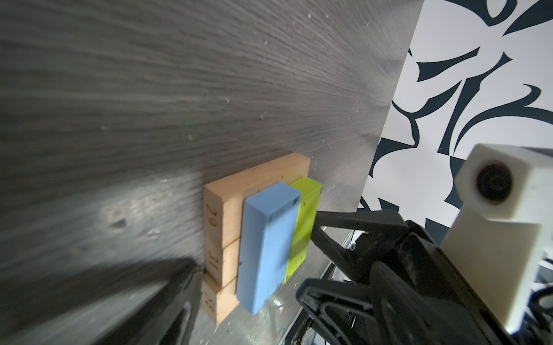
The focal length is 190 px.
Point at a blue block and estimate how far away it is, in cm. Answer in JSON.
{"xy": [269, 216], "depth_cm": 8.5}
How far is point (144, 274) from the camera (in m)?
0.074
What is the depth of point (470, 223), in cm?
11.9
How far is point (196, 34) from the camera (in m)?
0.064
